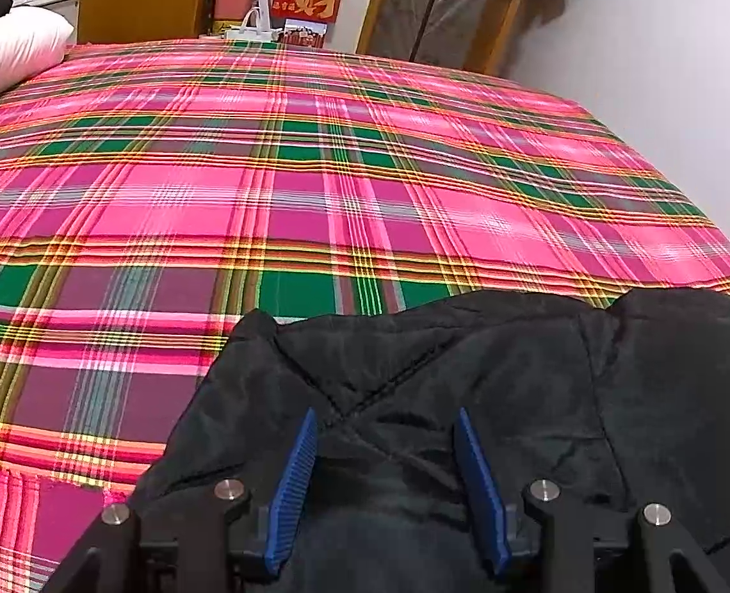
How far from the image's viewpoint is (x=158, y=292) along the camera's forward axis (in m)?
0.203

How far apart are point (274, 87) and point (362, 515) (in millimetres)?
590

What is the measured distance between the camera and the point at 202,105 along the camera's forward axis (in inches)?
17.09

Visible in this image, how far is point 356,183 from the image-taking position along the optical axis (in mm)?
341

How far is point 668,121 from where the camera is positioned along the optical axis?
1.053 metres

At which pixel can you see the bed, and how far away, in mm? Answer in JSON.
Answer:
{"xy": [324, 180], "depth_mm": 333}

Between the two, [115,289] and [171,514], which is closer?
[171,514]

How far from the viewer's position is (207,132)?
1.229 feet

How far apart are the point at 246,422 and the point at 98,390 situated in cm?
9.0

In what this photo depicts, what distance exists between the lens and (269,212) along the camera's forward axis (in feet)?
0.918

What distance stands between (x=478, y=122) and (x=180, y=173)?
47.6 centimetres

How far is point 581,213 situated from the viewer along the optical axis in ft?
1.356

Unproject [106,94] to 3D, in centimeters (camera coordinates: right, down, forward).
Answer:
(-38.9, -30.6, 43.8)

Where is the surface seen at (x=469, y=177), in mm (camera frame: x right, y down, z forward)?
(116, -134, 414)

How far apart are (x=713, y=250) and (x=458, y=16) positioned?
273.0cm

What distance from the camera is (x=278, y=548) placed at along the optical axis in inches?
2.61

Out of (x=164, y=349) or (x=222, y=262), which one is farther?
(x=222, y=262)

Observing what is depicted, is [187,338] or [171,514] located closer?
[171,514]
